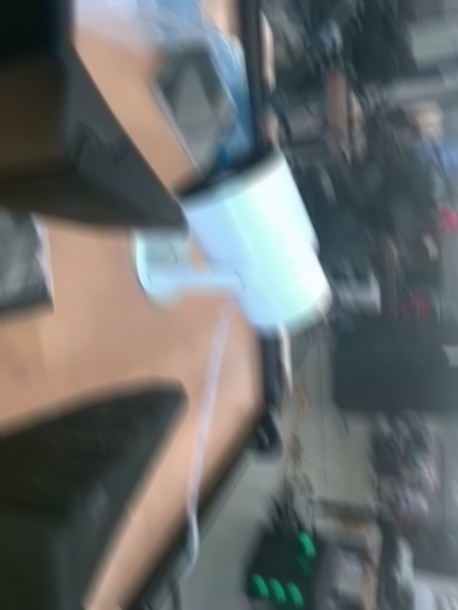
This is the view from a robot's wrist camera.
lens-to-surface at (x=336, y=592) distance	3844 millimetres
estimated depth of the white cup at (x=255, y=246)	380 millimetres
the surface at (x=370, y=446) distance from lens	4846 millimetres
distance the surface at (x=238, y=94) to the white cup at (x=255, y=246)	402 millimetres
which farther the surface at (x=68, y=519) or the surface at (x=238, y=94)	the surface at (x=238, y=94)
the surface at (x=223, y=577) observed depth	2939 millimetres
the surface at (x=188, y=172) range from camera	552 millimetres
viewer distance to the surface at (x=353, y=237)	542 millimetres
